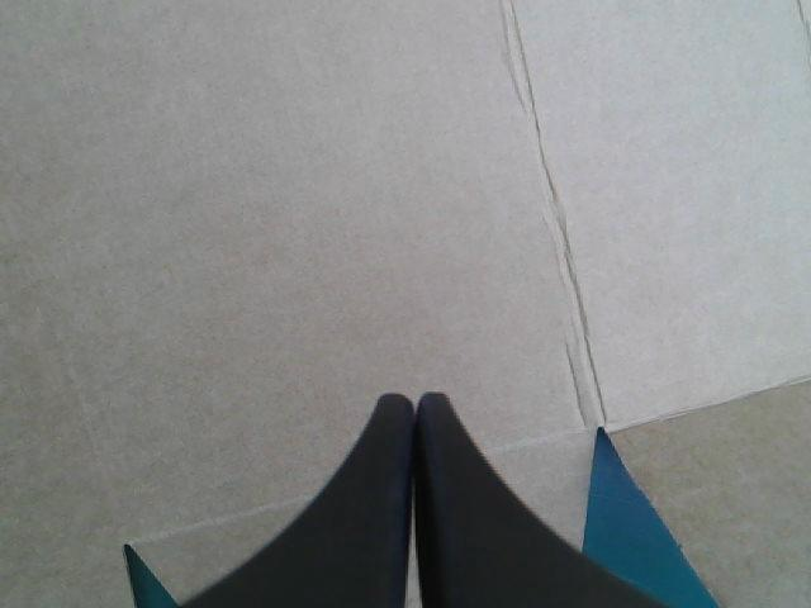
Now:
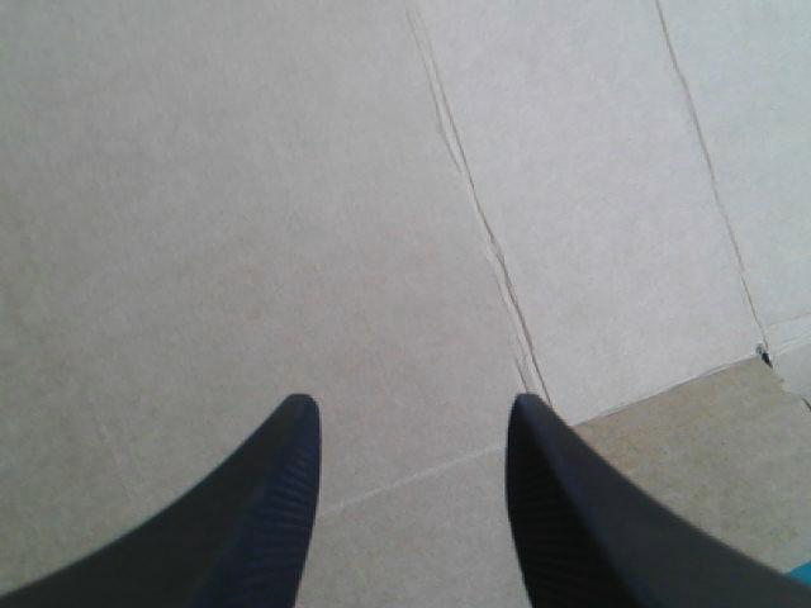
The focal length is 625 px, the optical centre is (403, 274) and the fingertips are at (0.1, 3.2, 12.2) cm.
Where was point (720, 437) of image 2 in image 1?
[806, 462]
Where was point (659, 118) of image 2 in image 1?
[773, 71]
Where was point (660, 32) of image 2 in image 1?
out of view
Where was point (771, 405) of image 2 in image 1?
out of view
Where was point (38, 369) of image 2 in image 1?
[1, 295]
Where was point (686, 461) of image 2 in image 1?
[764, 487]
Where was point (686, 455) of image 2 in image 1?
[764, 479]
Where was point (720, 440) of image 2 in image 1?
[806, 465]
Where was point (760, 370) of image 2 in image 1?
out of view
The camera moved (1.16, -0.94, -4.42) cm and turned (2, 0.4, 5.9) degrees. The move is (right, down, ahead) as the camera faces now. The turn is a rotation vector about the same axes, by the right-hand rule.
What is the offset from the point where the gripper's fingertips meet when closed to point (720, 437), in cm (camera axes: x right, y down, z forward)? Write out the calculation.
In image 1: (806, 462)
Lens distortion: small
Without the rotation = (806, 462) rotated by (-2, -0.4, -5.9) degrees = (822, 442)
Disparity in x = 822 - 720 = 102 px
Pixels from centre = 822 - 403 = 419 px
Depth = (focal length × move right - pixels from centre × move ahead) / disparity = (625 × 1.16 - 419 × (-4.42)) / 102 = (725 - (-1851.98)) / 102 = 2576.98 / 102 = 25.3 cm
Right of the camera ≈ 12.7 cm
Down from the camera ≈ 6.5 cm
Offset = (right, down, depth) - fingertips = (12.7, 6.5, 25.3) - (0.1, 3.2, 12.2) = (12.6, 3.3, 13.1) cm
Would closing now pinch that exact spot? no
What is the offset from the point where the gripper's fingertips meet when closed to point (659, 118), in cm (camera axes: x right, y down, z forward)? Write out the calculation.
In image 1: (773, 71)
Lens distortion: small
Without the rotation = (773, 71) rotated by (-2, -0.4, -5.9) degrees = (742, 60)
Disparity in x = 742 - 659 = 83 px
Pixels from centre = 742 - 403 = 339 px
Depth = (focal length × move right - pixels from centre × move ahead) / disparity = (625 × 1.16 - 339 × (-4.42)) / 83 = (725 - (-1498.38)) / 83 = 2223.38 / 83 = 26.8 cm
Right of the camera ≈ 10.8 cm
Down from the camera ≈ -6.6 cm
Offset = (right, down, depth) - fingertips = (10.8, -6.6, 26.8) - (0.1, 3.2, 12.2) = (10.7, -9.8, 14.6) cm
Would closing now pinch that exact spot? no
